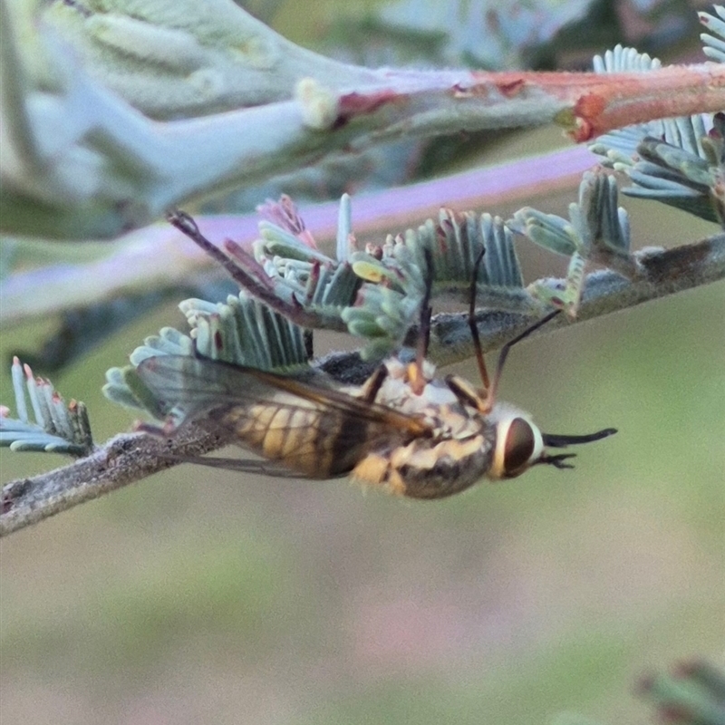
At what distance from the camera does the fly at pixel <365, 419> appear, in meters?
The fly at pixel <365, 419> sits about 0.052 m away.

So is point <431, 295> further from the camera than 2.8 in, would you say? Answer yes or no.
No.

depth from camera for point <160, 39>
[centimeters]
Its depth is about 4.2 cm.

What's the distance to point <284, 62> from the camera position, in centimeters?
Around 4.2 cm.

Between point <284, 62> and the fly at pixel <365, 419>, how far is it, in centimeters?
~1.5 cm

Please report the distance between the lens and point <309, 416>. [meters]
Approximately 0.051 m.

